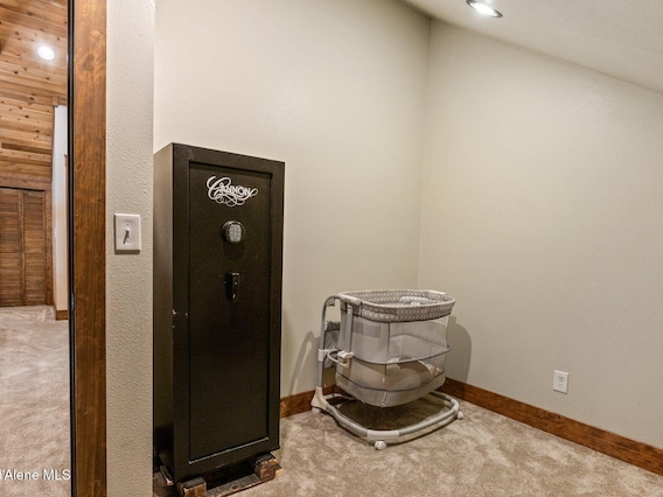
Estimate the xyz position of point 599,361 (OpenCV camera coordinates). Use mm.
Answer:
(1471, 620, 2047)

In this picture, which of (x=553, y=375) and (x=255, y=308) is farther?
(x=553, y=375)

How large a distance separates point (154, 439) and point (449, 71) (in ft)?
9.69

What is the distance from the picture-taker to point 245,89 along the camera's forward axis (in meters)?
2.03

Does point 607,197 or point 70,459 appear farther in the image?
point 607,197

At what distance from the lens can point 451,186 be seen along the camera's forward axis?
9.02 ft

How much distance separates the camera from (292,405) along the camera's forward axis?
230 cm

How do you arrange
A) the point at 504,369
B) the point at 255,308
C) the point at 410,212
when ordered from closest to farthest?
the point at 255,308 < the point at 504,369 < the point at 410,212

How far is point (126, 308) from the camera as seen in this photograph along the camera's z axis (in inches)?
46.7

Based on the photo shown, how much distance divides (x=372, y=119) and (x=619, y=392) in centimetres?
218

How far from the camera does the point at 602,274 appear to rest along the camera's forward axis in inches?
80.2

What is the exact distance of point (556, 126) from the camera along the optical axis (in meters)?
2.21

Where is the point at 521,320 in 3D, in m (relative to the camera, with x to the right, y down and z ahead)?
(1.21, 0.46, 2.37)

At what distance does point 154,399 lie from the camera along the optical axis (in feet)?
5.34

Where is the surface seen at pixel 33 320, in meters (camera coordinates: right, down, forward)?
(-1.93, 0.47, 2.34)

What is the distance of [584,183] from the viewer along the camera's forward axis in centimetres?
210

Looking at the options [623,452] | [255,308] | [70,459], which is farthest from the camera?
[623,452]

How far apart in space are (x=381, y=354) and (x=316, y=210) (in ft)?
3.18

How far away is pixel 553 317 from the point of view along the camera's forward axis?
2.22 m

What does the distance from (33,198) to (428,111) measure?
2.70 meters

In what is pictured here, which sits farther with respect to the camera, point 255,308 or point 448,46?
point 448,46

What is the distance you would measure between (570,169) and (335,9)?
175 cm

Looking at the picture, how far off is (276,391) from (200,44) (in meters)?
1.75
